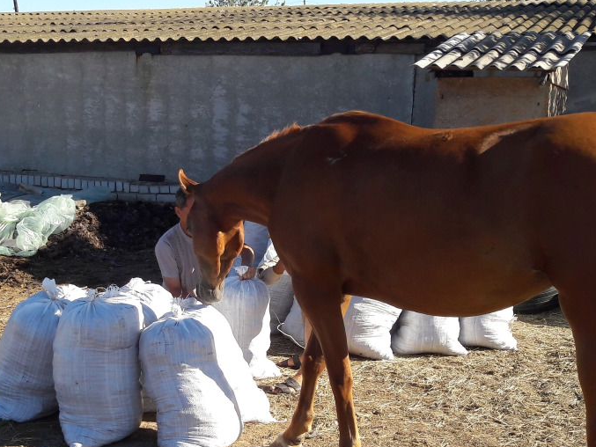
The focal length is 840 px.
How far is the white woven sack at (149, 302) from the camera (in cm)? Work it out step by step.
Edges: (133, 277), (161, 318)
Actual span ≈ 27.7 cm
Span in the image = √((161 − 133)² + (318 − 277)²) = 50 px
Depth = focal length × actual span / span in the image = 840 × 27.7 / 50 = 465.4 cm
